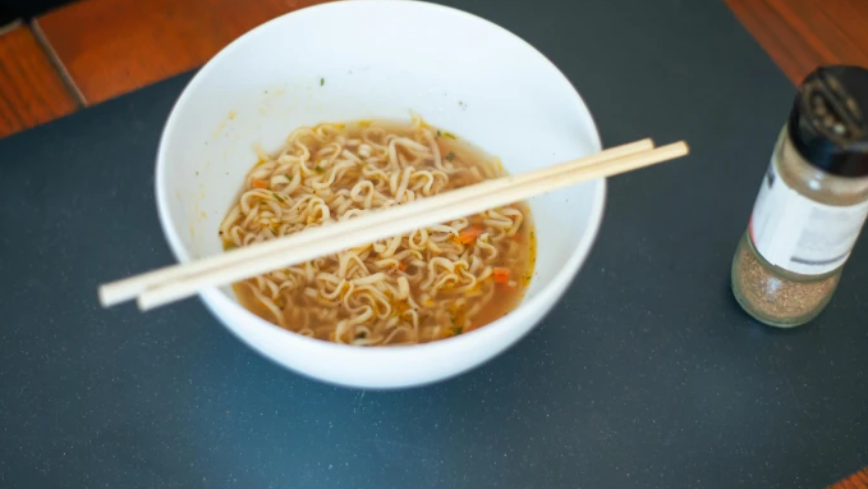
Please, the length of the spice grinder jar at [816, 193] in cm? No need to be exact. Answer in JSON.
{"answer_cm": 10}
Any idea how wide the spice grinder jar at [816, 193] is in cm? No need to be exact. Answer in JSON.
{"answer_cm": 4}
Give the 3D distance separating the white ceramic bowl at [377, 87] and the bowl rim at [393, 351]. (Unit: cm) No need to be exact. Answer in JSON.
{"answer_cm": 18}
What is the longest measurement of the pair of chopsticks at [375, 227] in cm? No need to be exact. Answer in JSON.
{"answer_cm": 22}
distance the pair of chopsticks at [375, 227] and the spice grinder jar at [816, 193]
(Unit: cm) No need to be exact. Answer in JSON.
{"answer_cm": 16}
